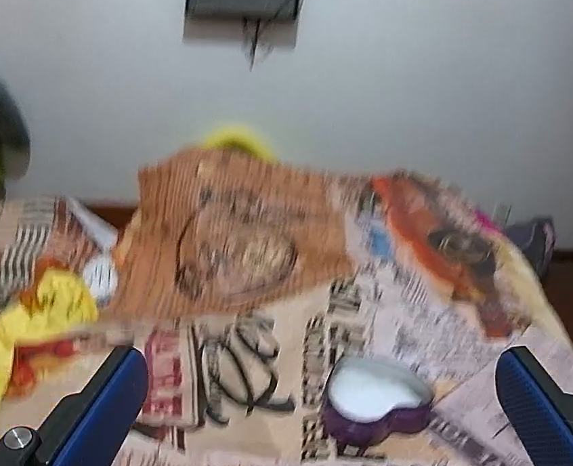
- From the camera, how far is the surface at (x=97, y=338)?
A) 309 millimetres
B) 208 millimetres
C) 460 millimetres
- C)
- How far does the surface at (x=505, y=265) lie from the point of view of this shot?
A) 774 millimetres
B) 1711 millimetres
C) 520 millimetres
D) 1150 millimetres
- A)
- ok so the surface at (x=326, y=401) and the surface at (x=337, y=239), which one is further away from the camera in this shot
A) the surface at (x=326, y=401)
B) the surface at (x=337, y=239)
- B)
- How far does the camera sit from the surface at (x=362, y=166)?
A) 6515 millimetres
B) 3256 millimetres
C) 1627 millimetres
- C)
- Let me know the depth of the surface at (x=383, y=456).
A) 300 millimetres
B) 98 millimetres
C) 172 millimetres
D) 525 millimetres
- A)
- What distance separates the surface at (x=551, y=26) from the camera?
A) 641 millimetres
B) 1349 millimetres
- B)
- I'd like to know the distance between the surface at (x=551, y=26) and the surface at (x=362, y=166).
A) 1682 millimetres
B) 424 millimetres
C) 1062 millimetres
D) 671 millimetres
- C)
